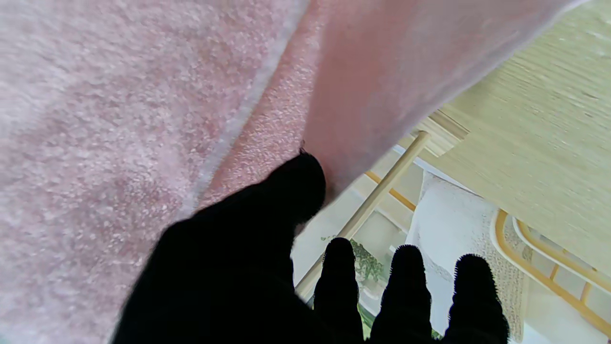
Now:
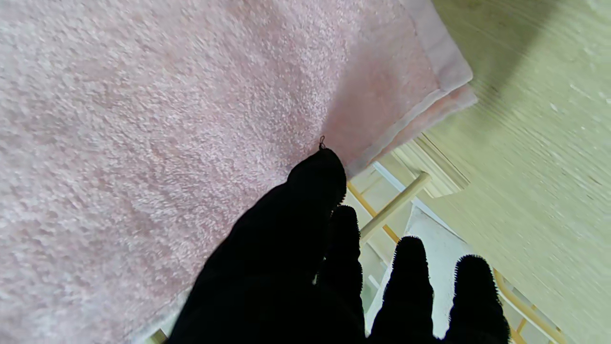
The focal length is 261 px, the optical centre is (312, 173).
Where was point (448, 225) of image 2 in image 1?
[460, 182]
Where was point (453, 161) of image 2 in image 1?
[447, 112]
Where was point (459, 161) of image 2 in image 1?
[452, 111]
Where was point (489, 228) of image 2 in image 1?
[500, 175]
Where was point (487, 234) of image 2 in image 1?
[498, 182]
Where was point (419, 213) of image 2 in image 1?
[432, 178]
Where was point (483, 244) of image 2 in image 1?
[499, 194]
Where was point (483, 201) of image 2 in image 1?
[486, 148]
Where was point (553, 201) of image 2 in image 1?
[553, 130]
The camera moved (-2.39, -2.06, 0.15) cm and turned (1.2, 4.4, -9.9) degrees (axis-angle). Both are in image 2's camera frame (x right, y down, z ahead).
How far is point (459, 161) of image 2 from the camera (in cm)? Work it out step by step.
In image 1: (452, 111)
Lens distortion: small
Without the rotation = (452, 111) rotated by (-1.2, -4.4, 9.9) degrees = (434, 141)
Shift in x = 434 - 459 = -25 px
Pixels from centre = 434 - 312 = 122 px
Depth = (focal length · move right - pixels from centre · move ahead) / shift = (261 · (-2.39) - 122 · 0.15) / (-25) = (-623.79 - 18.3) / (-25) = -642.09 / (-25) = 25.7 cm
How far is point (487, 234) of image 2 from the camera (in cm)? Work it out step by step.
In image 1: (498, 182)
Lens distortion: small
Without the rotation = (498, 182) rotated by (-1.2, -4.4, 9.9) degrees = (465, 216)
Shift in x = 465 - 487 = -22 px
Pixels from centre = 465 - 312 = 153 px
Depth = (focal length · move right - pixels from centre · move ahead) / shift = (261 · (-2.39) - 153 · 0.15) / (-22) = (-623.79 - 22.95) / (-22) = -646.74 / (-22) = 29.4 cm
